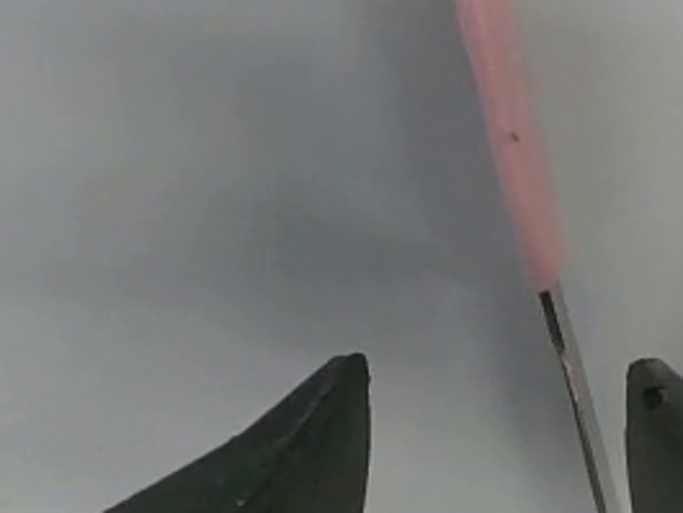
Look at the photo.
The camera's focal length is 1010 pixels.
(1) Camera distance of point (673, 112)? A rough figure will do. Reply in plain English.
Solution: About 0.15 m.
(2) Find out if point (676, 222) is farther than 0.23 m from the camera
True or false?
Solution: False
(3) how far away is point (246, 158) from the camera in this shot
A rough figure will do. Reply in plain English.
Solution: I'd estimate 0.17 m.
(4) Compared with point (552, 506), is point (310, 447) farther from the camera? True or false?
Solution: False
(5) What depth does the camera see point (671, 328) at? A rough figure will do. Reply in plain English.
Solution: Point (671, 328) sits about 0.17 m away.
